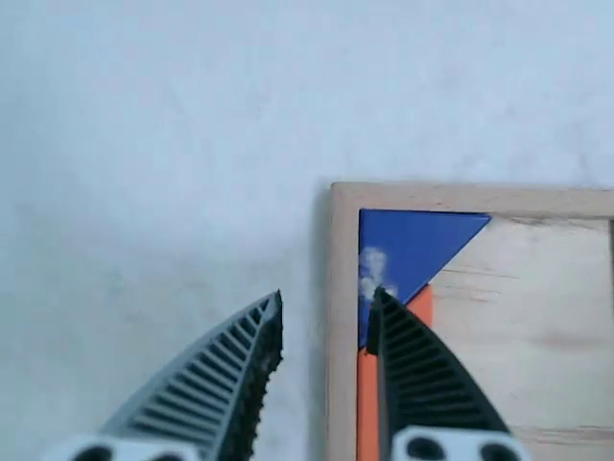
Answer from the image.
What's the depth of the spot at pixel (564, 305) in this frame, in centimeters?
~14.7 cm
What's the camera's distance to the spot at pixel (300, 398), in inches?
~5.6 in
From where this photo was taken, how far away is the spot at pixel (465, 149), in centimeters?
~15.2 cm
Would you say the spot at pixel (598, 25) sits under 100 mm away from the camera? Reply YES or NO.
NO
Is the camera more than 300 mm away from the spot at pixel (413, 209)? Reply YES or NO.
NO
